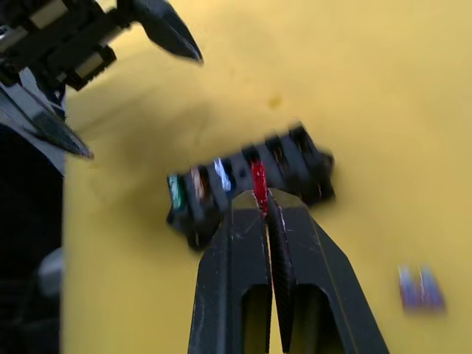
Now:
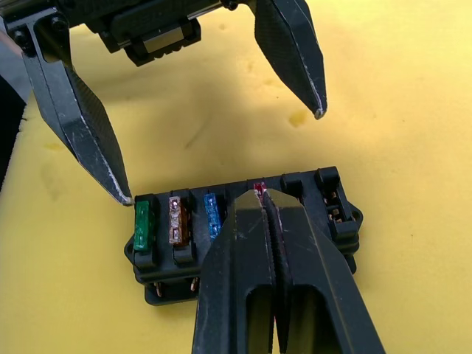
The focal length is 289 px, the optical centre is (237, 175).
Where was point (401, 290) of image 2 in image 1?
[368, 199]
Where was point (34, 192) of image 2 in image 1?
[89, 198]
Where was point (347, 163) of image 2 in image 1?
[316, 123]
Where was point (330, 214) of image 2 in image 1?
[301, 155]
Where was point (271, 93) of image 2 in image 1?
[249, 88]
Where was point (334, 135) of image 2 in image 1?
[303, 106]
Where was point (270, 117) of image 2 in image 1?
[252, 105]
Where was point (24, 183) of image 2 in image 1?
[80, 194]
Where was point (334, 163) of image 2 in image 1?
[306, 125]
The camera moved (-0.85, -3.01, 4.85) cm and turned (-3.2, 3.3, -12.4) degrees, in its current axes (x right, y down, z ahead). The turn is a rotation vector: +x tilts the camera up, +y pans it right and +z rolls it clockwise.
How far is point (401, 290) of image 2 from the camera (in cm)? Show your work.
Same point in image 1: (368, 199)
Lens distortion: small
Corrected for the turn = (368, 199) rotated by (3.2, -3.3, 12.4) degrees = (342, 208)
Parallax in y = 208 - 290 = -82 px
Pixels from centre = 208 - 175 = 33 px
Depth = (focal length × move down - pixels from centre × move ahead) / parallax = (289 × (-3.01) - 33 × 4.85) / (-82) = (-869.89 - 160.05) / (-82) = -1029.94 / (-82) = 12.6 cm
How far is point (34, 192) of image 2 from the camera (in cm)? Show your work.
Same point in image 1: (89, 198)
Lens distortion: small
Corrected for the turn = (89, 198) rotated by (3.2, -3.3, 12.4) degrees = (68, 147)
Parallax in y = 147 - 192 = -45 px
Pixels from centre = 147 - 175 = -28 px
Depth = (focal length × move down - pixels from centre × move ahead) / parallax = (289 × (-3.01) - (-28) × 4.85) / (-45) = (-869.89 - (-135.8)) / (-45) = -734.09 / (-45) = 16.3 cm
